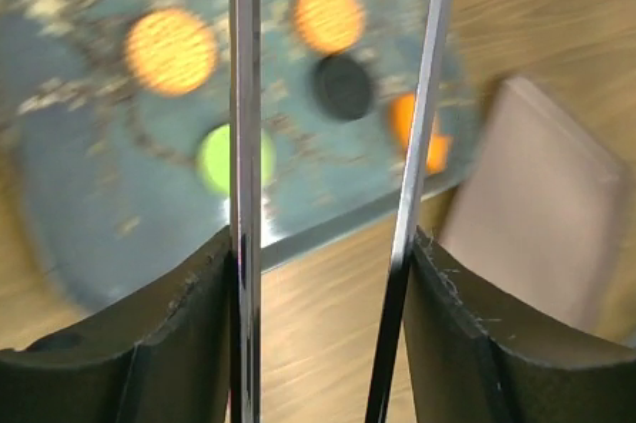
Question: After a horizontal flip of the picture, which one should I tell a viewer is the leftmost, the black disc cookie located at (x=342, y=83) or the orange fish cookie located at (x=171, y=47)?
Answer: the black disc cookie

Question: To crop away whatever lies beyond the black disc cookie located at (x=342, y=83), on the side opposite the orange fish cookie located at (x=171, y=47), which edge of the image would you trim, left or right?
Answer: right

